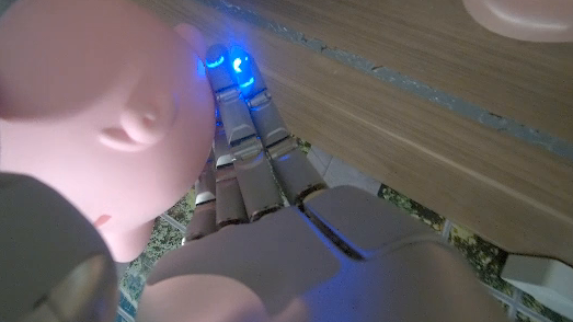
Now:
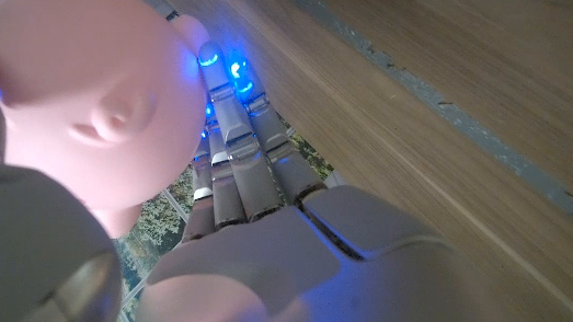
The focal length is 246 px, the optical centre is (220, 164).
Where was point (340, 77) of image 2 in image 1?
[288, 66]
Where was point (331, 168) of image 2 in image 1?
[308, 144]
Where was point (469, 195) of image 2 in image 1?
[423, 136]
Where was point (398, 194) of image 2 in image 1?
[370, 151]
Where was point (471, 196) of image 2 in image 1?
[425, 136]
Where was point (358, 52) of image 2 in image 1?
[295, 43]
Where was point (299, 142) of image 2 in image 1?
hidden
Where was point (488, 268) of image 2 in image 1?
[461, 192]
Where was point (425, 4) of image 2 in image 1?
out of view
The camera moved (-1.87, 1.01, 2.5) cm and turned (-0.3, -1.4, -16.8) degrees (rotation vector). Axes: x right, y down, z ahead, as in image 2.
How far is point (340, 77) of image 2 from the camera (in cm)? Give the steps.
In image 1: (288, 66)
Lens distortion: small, but non-square pixels can throw off triangulation
Depth ≈ 32.0 cm
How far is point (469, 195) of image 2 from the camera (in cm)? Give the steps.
In image 1: (423, 136)
Lens distortion: small
With the camera's turn undone = (423, 136) rotated by (0.3, 1.4, 16.8) degrees = (433, 196)
Disparity in x = 433 − 469 = -36 px
Pixels from centre = 433 − 220 = 213 px
Depth = (focal length × move right − pixels from centre × move ahead) ÷ disparity = (246 × (-1.87) − 213 × 2.5) ÷ (-36) = (-460.02 − 532.5) ÷ (-36) = -992.52 ÷ (-36) = 27.6 cm
